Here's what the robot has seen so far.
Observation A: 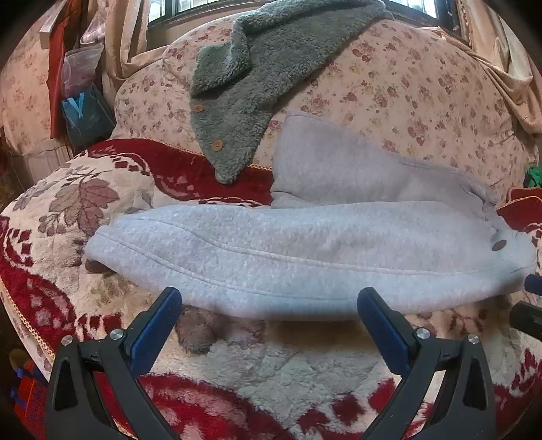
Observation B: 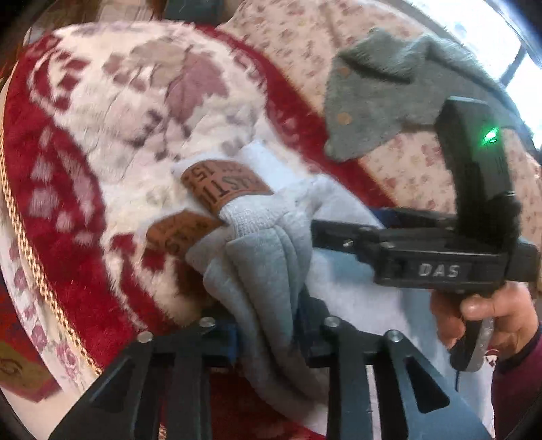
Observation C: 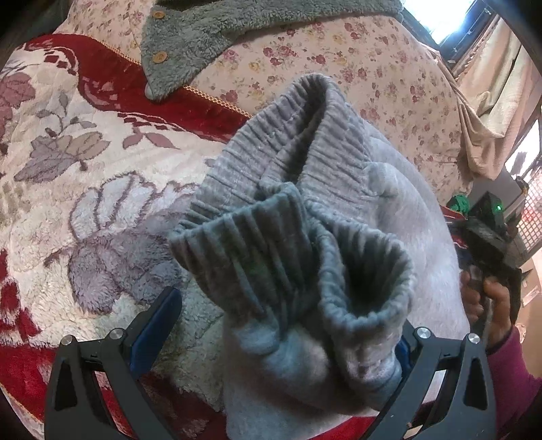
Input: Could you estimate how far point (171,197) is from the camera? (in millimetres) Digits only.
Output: 165
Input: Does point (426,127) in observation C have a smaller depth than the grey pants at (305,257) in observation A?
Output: No
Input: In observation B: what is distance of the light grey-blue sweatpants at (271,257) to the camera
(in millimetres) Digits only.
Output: 88
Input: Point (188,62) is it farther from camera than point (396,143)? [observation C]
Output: No
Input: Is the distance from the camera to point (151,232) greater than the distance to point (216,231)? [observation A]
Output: No
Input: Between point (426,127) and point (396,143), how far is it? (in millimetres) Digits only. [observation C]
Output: 171
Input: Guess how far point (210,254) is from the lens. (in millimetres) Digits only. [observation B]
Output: 98
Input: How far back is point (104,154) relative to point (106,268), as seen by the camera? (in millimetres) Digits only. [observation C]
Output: 62
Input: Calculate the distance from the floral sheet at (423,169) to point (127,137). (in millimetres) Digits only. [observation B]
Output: 527
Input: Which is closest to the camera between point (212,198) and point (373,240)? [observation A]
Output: point (373,240)
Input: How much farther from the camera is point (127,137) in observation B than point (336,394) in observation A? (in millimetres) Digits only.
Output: 36
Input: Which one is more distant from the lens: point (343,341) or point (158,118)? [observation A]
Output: point (158,118)
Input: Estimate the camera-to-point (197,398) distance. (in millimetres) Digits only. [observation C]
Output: 87
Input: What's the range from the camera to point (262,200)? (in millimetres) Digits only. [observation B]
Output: 104
